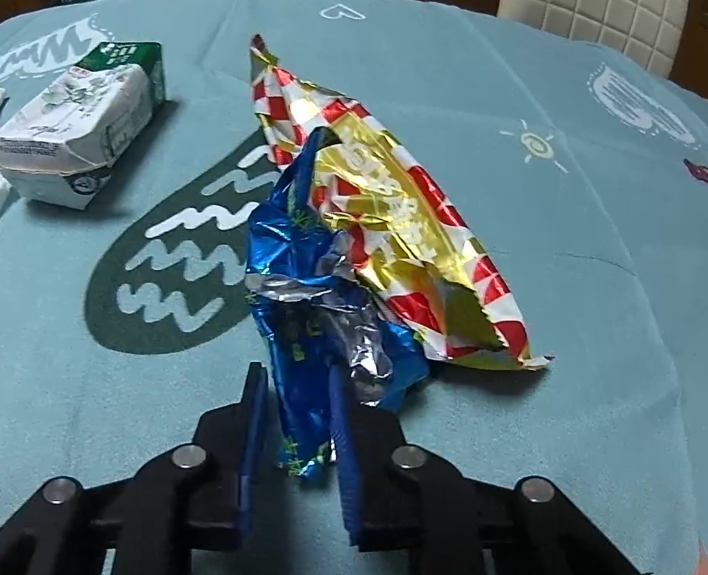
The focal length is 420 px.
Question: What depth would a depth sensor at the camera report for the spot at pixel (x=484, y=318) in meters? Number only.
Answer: 0.128

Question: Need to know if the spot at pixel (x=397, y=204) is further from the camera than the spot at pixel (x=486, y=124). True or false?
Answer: false

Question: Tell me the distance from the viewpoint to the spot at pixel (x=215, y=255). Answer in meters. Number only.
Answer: 0.158

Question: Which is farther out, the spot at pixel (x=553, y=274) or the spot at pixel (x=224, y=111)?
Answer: spot at pixel (x=224, y=111)

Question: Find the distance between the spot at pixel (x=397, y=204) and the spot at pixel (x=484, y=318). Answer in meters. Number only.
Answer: 0.065

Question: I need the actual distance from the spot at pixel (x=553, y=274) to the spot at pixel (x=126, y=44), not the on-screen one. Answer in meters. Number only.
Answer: 0.255

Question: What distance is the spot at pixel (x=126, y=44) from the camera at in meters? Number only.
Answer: 0.186

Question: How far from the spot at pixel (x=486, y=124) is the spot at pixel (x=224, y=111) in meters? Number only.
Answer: 0.160

